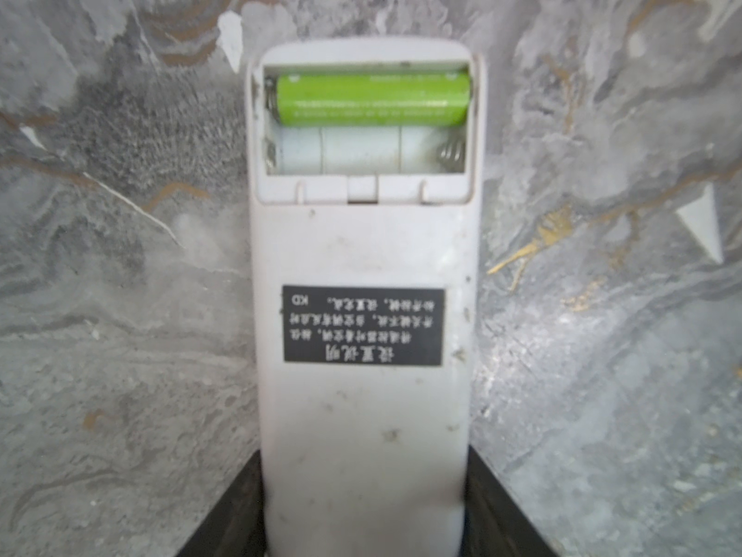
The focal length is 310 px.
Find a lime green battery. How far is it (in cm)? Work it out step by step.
Location: (310, 99)
Opposite edges: (268, 99), (469, 99)
Apparent size = 469 - 268 = 201 px
Physical size ~ 4.5 cm
Distance = focal length * physical size / apparent size = 310 * 4.5 / 201 = 6.9 cm
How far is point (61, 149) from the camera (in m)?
0.087
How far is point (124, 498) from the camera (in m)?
0.105
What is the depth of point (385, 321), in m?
0.072
